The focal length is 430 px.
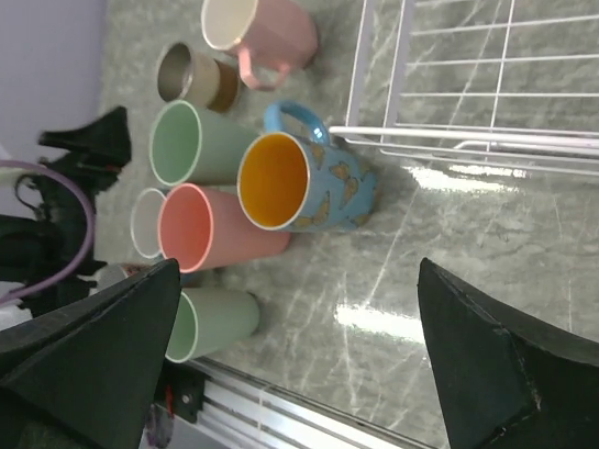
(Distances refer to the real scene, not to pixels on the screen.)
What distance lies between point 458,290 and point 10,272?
50.0 centimetres

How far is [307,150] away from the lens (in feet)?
1.16

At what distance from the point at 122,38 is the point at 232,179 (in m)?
0.48

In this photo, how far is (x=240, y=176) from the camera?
395 mm

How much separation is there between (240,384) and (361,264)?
0.24m

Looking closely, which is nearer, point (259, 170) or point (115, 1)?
point (259, 170)

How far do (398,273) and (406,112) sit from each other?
15.9 cm

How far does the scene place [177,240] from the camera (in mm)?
456

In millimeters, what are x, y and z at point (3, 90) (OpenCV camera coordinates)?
(-493, -224, 721)

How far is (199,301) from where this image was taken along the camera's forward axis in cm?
45.9

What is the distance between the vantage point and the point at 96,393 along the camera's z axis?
9.6 centimetres

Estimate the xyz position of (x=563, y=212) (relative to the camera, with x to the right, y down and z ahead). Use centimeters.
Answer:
(20.8, -0.9, 33.1)

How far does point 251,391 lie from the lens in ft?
1.76

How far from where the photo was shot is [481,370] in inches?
3.51

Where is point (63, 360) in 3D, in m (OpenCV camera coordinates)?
(-0.045, 0.026, 0.084)

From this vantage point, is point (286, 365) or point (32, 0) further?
point (32, 0)

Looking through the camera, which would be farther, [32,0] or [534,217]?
[32,0]

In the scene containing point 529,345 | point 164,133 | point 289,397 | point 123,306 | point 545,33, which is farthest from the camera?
point 289,397

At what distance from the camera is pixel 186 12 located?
0.65m

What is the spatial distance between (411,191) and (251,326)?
0.818 feet

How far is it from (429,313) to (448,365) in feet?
0.07

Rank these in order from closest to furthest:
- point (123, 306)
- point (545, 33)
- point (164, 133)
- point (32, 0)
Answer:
point (123, 306) → point (545, 33) → point (164, 133) → point (32, 0)

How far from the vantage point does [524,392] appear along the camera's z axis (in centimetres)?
7.1
